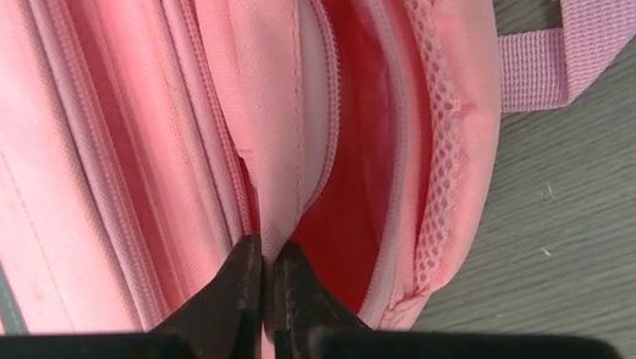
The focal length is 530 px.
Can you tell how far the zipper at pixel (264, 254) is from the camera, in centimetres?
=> Its depth is about 12.5 centimetres.
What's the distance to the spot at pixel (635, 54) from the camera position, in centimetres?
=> I'd estimate 16.3 centimetres.
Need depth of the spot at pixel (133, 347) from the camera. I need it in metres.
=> The depth is 0.033 metres.
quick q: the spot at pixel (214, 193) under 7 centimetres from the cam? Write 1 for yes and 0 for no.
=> 0
